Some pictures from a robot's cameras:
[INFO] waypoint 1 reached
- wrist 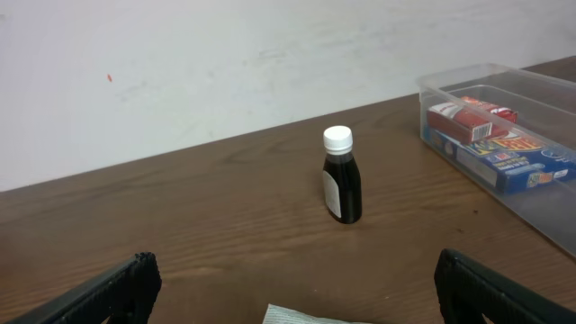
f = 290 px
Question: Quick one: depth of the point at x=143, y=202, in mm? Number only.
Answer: 461

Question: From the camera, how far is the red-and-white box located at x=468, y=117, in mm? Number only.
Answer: 345

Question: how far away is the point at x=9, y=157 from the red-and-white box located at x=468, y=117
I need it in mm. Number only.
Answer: 777

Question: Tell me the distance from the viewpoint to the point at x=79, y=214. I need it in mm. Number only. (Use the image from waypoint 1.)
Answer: 461

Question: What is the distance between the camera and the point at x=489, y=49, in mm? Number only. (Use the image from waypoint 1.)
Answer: 634

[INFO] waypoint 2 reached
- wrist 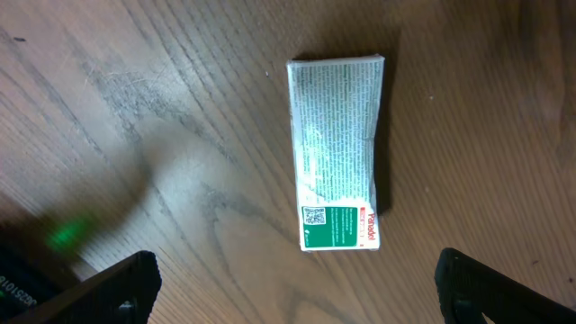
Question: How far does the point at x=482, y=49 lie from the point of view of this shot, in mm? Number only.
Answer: 166

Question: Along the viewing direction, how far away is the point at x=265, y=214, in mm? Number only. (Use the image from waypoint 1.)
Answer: 386

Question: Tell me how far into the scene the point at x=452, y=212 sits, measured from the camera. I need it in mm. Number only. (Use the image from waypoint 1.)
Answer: 332

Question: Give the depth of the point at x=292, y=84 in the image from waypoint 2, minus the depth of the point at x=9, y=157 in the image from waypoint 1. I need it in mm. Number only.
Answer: -401

